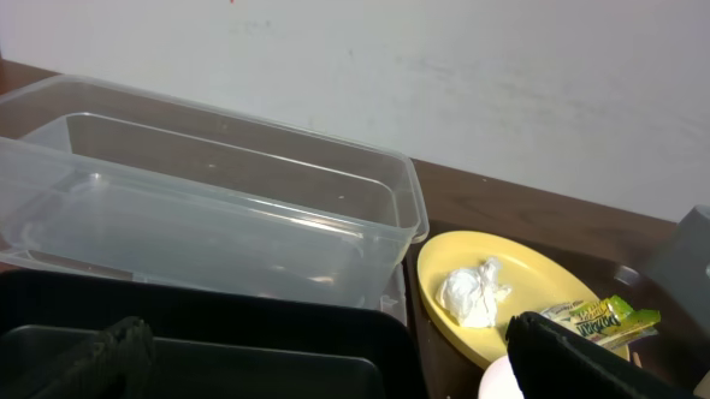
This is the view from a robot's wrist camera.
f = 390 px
Q: Before grasping the black tray @ (259, 355), does the gripper need to go left?
A: Yes
Q: Is the white tissue @ (471, 292) less than 45 centimeters from the gripper's fingertips?
A: Yes
Q: Where does the black tray @ (259, 355) lie vertically with respect to the gripper's line of approach, according to the wrist camera? [cm] Round it.
A: 14 centimeters down in the tool frame.
